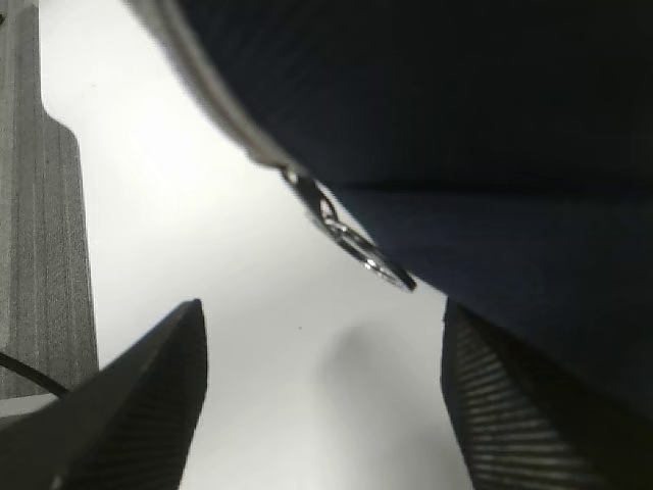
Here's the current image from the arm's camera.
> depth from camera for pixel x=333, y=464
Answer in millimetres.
157
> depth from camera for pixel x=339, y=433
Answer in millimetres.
161
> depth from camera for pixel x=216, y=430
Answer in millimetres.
176
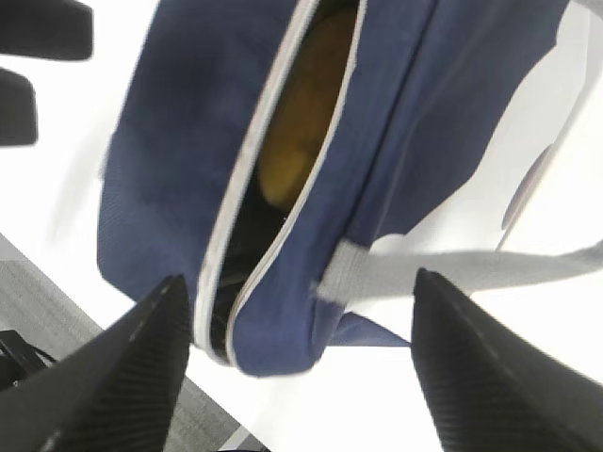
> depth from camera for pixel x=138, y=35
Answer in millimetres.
512
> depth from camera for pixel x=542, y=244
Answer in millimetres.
304
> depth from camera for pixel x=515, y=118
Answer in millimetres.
311
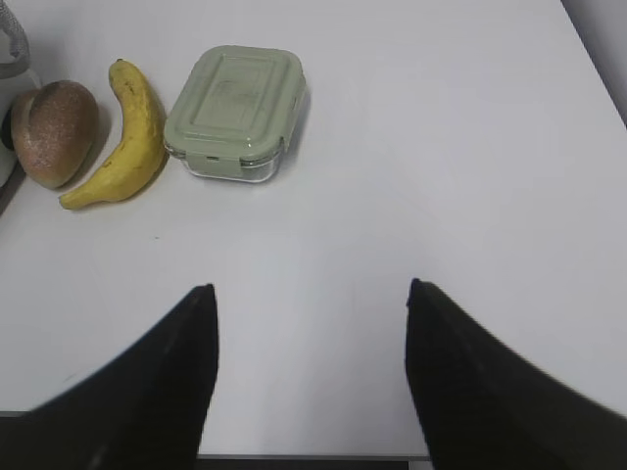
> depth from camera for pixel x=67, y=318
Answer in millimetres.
360
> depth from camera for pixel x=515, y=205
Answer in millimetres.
409
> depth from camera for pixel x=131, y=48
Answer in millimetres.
546
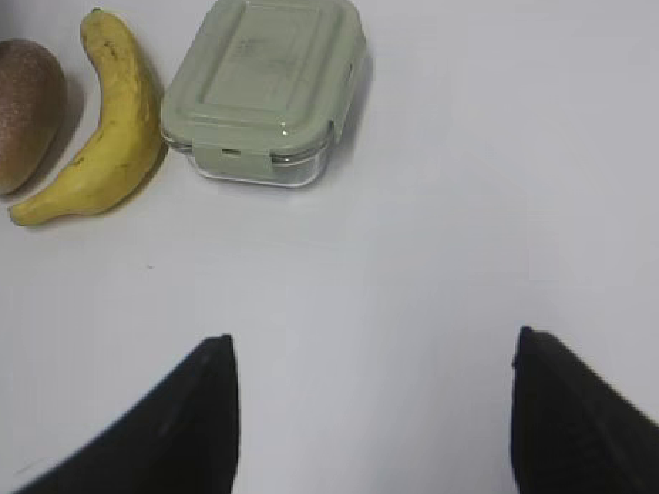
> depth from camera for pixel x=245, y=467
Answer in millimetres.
338
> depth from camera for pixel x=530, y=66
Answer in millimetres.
480
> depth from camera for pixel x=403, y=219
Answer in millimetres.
415
